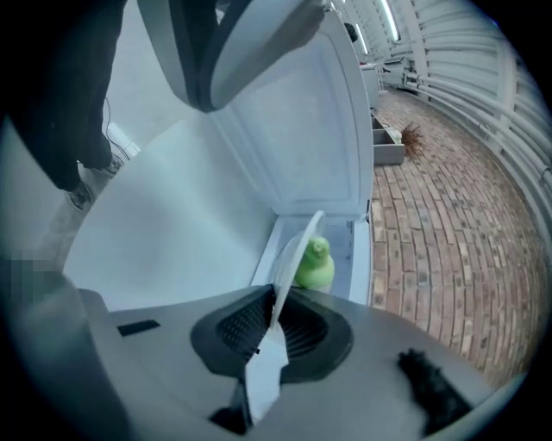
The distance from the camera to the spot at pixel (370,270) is 19.4 centimetres.
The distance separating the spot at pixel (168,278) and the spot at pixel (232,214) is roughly 15.8 centimetres.
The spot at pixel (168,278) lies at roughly 14.7 centimetres from the camera.
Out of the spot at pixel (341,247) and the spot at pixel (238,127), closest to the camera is the spot at pixel (238,127).
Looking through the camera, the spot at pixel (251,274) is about 29.4 centimetres away.
